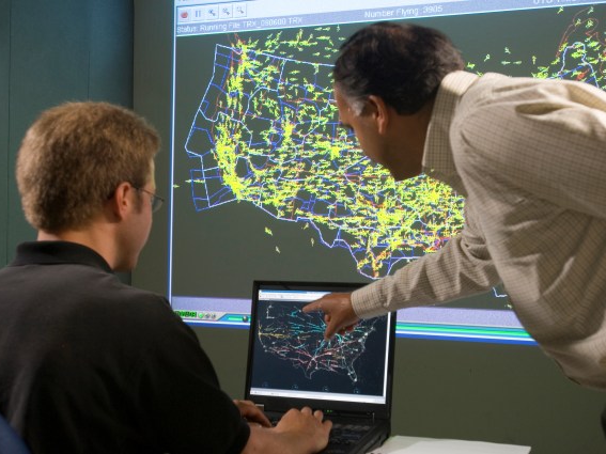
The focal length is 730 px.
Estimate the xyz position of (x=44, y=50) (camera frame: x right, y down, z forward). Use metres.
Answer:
(-1.07, -0.73, 3.03)

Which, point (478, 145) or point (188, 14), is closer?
point (478, 145)

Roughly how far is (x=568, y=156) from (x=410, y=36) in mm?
475

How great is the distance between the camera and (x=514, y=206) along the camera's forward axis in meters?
1.24

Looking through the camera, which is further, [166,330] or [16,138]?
[16,138]

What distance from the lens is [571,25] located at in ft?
9.32

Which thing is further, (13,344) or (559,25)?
(559,25)

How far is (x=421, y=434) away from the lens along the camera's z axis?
3078mm

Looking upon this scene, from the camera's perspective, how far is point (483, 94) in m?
1.24

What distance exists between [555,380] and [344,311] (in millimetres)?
1409

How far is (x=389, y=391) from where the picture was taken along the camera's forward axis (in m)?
1.88

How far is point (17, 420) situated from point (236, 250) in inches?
87.6

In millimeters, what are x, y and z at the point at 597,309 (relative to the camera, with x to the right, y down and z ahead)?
(508, 142, 1243)

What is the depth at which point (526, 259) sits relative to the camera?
128 centimetres

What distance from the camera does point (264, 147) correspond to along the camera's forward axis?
3.30 m

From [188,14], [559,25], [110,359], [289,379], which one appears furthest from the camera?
[188,14]

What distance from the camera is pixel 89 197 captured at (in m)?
1.31

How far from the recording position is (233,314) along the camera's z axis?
131 inches

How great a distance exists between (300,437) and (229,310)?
6.01 feet

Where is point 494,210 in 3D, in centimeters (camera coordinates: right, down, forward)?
(34, -3, 128)

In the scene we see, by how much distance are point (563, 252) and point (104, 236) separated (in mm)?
818

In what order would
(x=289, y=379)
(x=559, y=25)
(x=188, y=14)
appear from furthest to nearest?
(x=188, y=14)
(x=559, y=25)
(x=289, y=379)

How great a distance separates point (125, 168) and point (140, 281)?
88.1 inches
